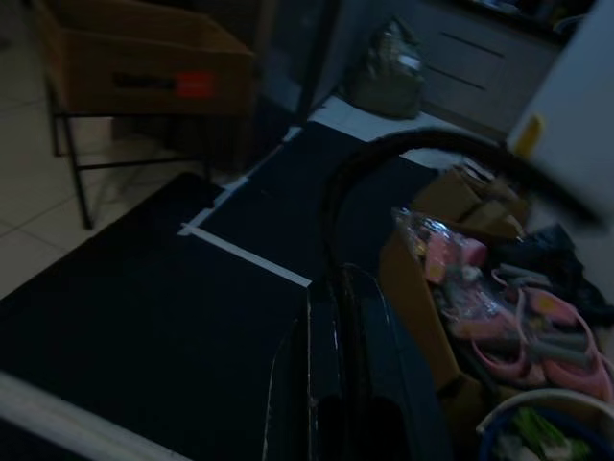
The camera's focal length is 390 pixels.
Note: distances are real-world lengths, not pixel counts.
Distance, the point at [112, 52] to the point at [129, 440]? 786 millimetres
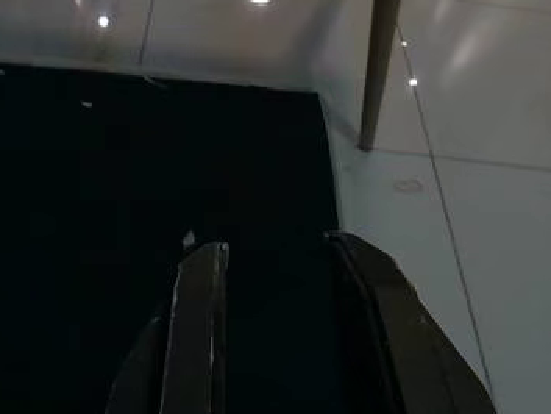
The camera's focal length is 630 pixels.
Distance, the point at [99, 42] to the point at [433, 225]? 709 millimetres
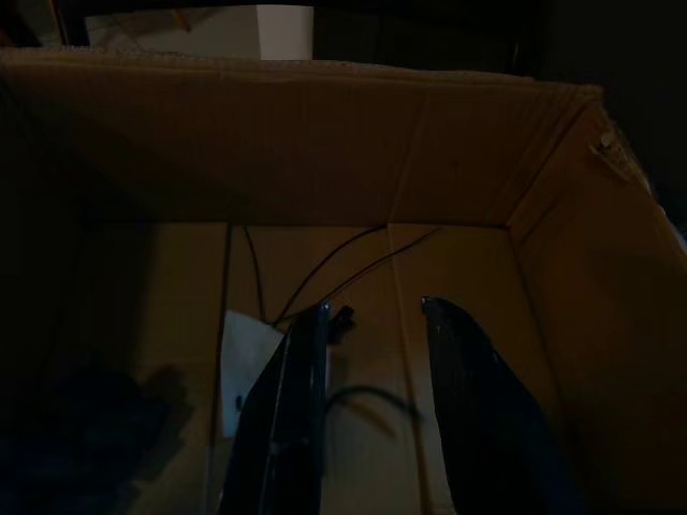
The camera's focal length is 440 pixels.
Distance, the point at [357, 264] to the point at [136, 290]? 193 millimetres
